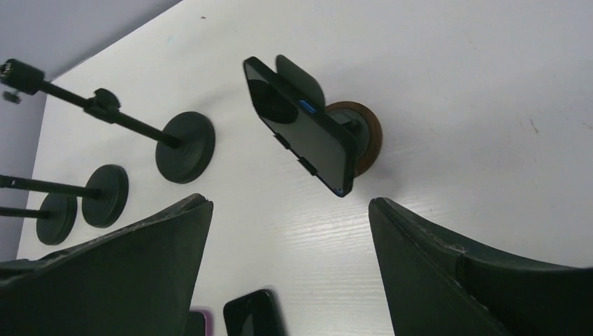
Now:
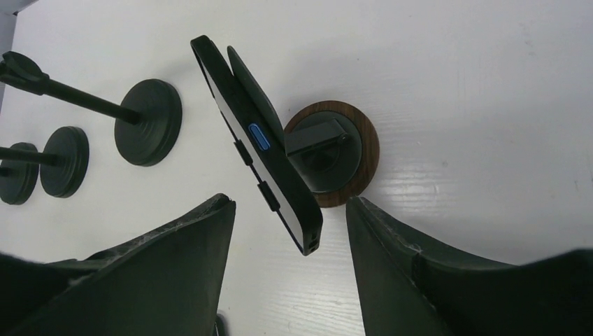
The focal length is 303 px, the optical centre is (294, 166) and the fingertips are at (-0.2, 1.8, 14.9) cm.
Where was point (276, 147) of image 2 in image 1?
[320, 111]
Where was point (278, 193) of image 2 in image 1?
[320, 150]
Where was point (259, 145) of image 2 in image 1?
[308, 111]
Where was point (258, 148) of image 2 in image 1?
[308, 112]
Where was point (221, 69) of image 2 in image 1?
[268, 72]
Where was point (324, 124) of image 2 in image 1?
[339, 114]
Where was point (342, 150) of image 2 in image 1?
[356, 135]
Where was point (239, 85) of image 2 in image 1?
[284, 79]
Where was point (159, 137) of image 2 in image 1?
[197, 156]
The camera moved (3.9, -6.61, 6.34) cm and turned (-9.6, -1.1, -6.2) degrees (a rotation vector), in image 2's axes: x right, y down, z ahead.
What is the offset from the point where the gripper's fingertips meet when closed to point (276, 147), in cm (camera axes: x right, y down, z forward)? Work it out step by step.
Same point in image 1: (320, 111)
Lens distortion: small
With the camera's turn undone = (320, 111) rotated by (9.6, 1.1, 6.2) degrees = (336, 60)
Parallax in y = 60 − 147 = -87 px
Pixels from centre = 60 − 166 = -106 px
Depth = (focal length × move down − pixels from centre × move ahead) ÷ parallax = (303 × (-6.61) − (-106) × 6.34) ÷ (-87) = (-2002.83 − (-672.04)) ÷ (-87) = -1330.79 ÷ (-87) = 15.3 cm
Right of the camera = (x − centre x) × depth ÷ focal length = (276 − 294) × 15.3 ÷ 303 = -0.9 cm
Down from the camera = (y − centre y) × depth ÷ focal length = (147 − 166) × 15.3 ÷ 303 = -1.0 cm
Offset = (right, down, depth) − fingertips = (-0.9, -1.0, 15.3) − (-0.2, 1.8, 14.9) = (-0.7, -2.8, 0.4) cm
Is that point where the fingertips would close? no
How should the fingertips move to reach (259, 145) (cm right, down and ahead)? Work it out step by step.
Same point in image 1: (308, 111)
Lens distortion: small
With the camera's turn undone = (308, 111) rotated by (9.6, 1.1, 6.2) degrees = (324, 59)
Parallax in y = 59 − 145 = -86 px
Pixels from centre = 59 − 166 = -107 px
Depth = (focal length × move down − pixels from centre × move ahead) ÷ parallax = (303 × (-6.61) − (-107) × 6.34) ÷ (-86) = (-2002.83 − (-678.38)) ÷ (-86) = -1324.45 ÷ (-86) = 15.4 cm
Right of the camera = (x − centre x) × depth ÷ focal length = (259 − 294) × 15.4 ÷ 303 = -1.8 cm
Down from the camera = (y − centre y) × depth ÷ focal length = (145 − 166) × 15.4 ÷ 303 = -1.1 cm
Offset = (right, down, depth) − fingertips = (-1.8, -1.1, 15.4) − (-0.2, 1.8, 14.9) = (-1.6, -2.9, 0.5) cm
Is that point where the fingertips would close? no
